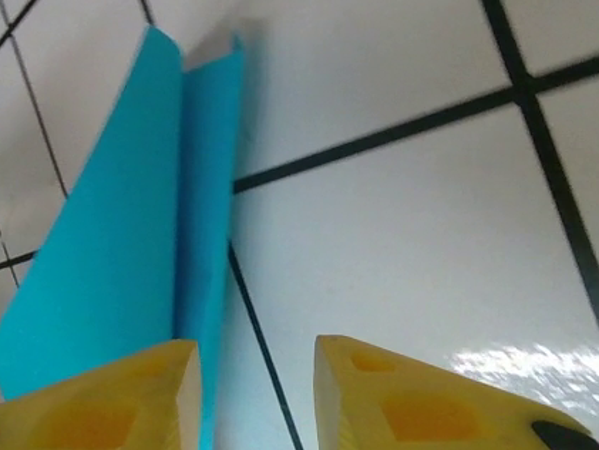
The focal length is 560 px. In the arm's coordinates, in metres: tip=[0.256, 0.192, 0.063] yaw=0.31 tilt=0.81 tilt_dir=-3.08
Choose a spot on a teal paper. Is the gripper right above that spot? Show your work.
Teal paper: at (111, 292)
Going straight down, the gripper lands at: (423, 259)
Error right in the image ≈ -0.067 m
Error up in the image ≈ -0.016 m
Image right, in the arm's axes = (cos(yaw), sin(yaw)) = (cos(0.31), sin(0.31)) = (0.952, 0.305)
Image up, in the arm's axes = (-sin(yaw), cos(yaw)) = (-0.305, 0.952)
Move = error right · image right + error up · image up = -0.067 · (0.952, 0.305) + (-0.016) · (-0.305, 0.952) = (-0.059, -0.036) m
Goal = tip + move = (0.256, 0.192) + (-0.059, -0.036) = (0.197, 0.156) m
Distance to move = √((-0.059)² + (-0.036)²) = 0.069 m
Lined up (within 0.02 m)? 0.069 ≥ 0.02, so no
